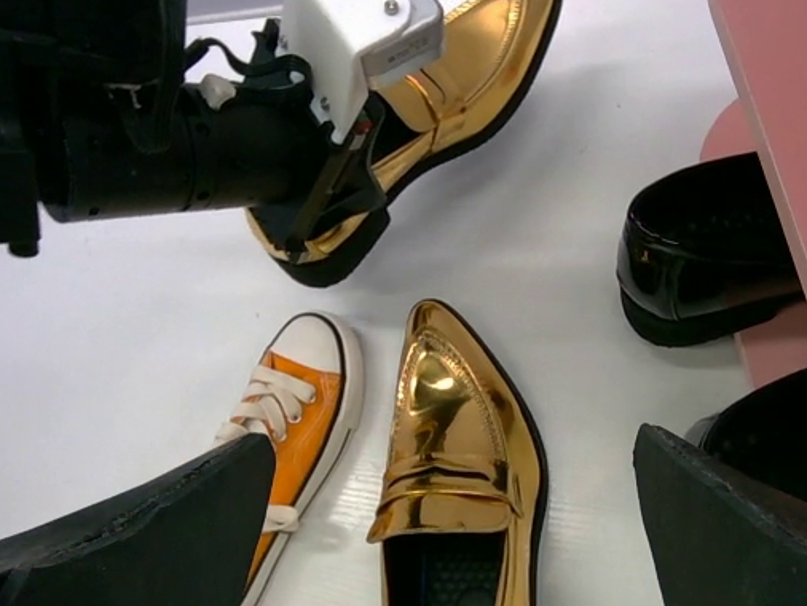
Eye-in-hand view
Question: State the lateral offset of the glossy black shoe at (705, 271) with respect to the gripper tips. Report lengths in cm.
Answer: 13.2 cm to the right

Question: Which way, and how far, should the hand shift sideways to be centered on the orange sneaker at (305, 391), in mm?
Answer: 113 mm to the left

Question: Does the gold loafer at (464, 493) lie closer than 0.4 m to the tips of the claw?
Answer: yes

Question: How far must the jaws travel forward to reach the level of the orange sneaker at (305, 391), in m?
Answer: 0.191 m

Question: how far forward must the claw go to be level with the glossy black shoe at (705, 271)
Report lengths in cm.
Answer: 17.6 cm

